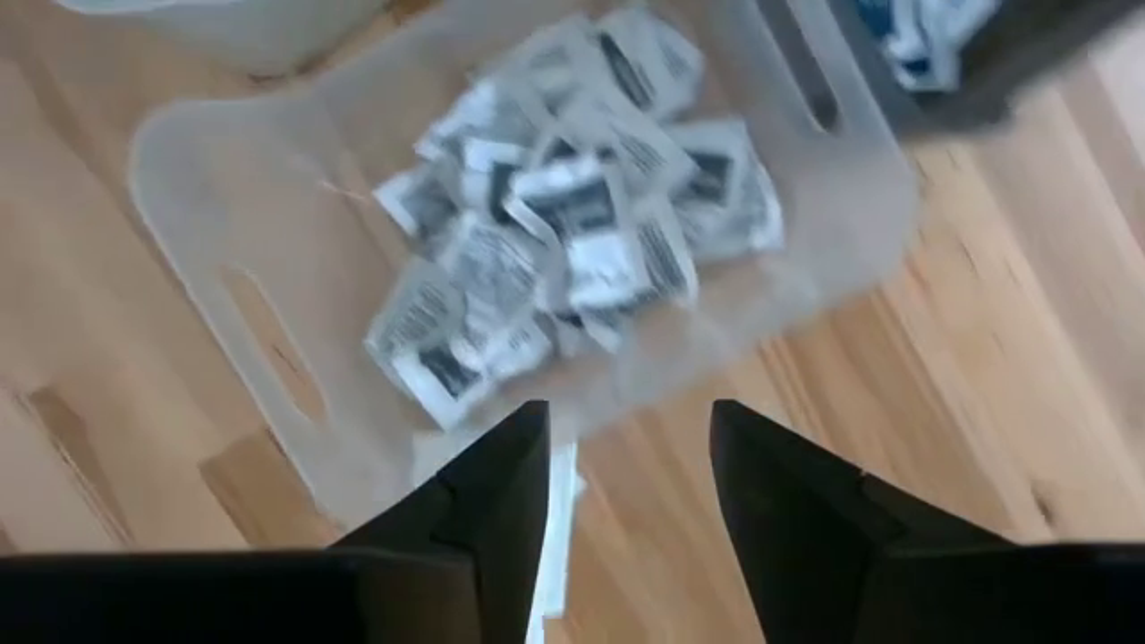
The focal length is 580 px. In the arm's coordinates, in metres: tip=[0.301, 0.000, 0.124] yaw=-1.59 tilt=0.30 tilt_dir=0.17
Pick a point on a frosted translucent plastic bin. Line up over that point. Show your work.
Frosted translucent plastic bin: pixel (217, 199)
Spot straight below the gripper: (626, 346)
Error right in the image ~ -0.168 m
Error up in the image ~ 0.059 m
Image right, in the arm's axes = (cos(yaw), sin(yaw)) = (cos(-1.59), sin(-1.59)) = (-0.019, -1.000)
Image up, in the arm's axes = (-sin(yaw), cos(yaw)) = (1.000, -0.019)
Move = error right * image right + error up * image up = -0.168 * (-0.019, -1.000) + 0.059 * (1.000, -0.019) = (0.062, 0.167) m
Goal = tip + move = (0.301, 0.000) + (0.062, 0.167) = (0.363, 0.167) m
Distance to move = sqrt(0.062**2 + 0.167**2) = 0.178 m
Lined up before the move (within 0.02 m)? 0.178 >= 0.02, so no
